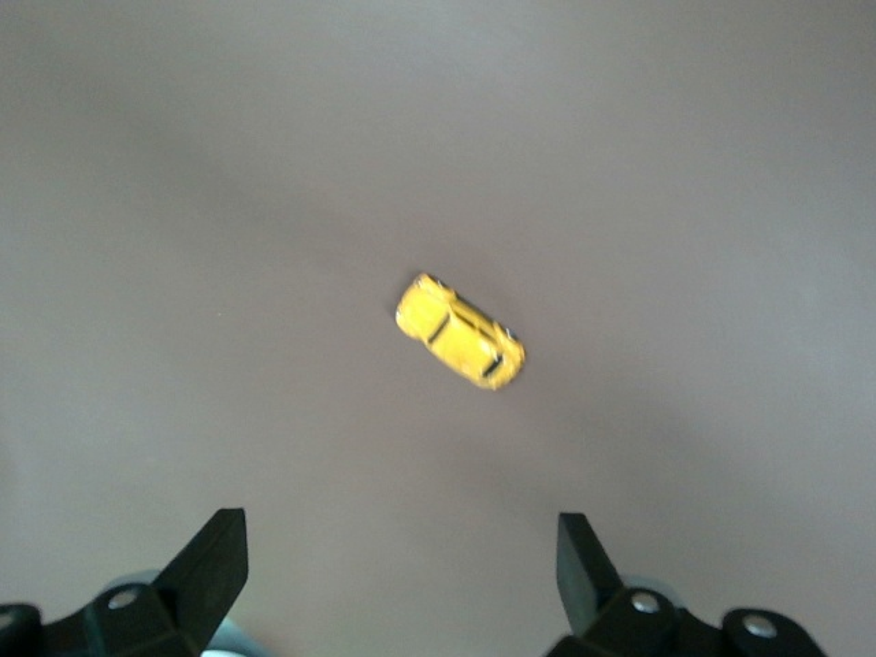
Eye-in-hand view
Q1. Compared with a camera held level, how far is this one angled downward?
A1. 71 degrees

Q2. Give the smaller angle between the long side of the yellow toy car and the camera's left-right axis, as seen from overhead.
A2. 35 degrees

